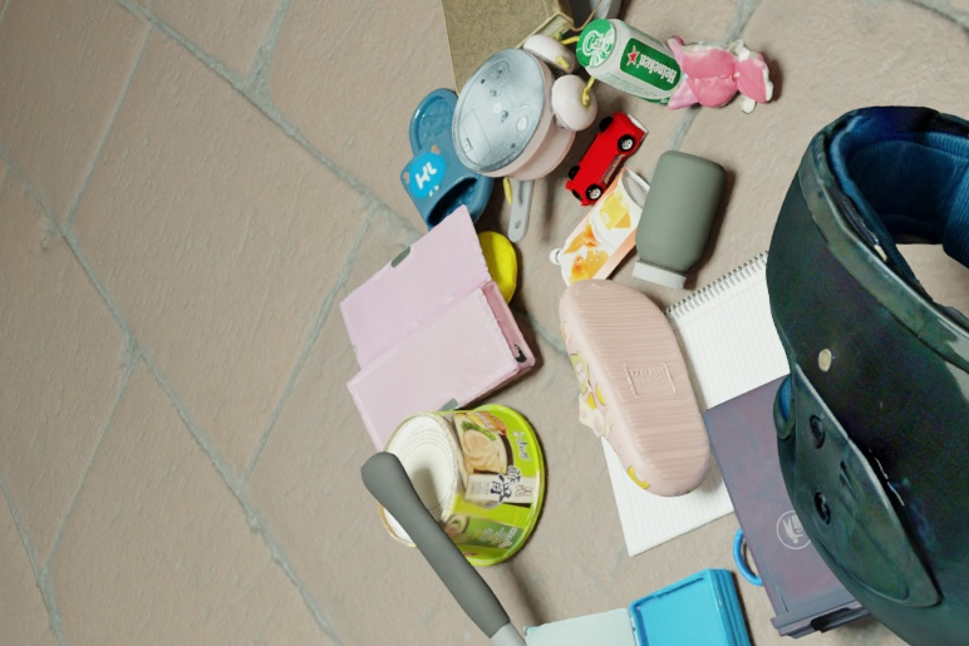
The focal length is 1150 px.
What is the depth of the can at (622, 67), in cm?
99.9
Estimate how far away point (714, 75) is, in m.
0.942
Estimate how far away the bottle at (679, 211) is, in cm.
95.3
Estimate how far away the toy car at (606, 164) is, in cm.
105.4
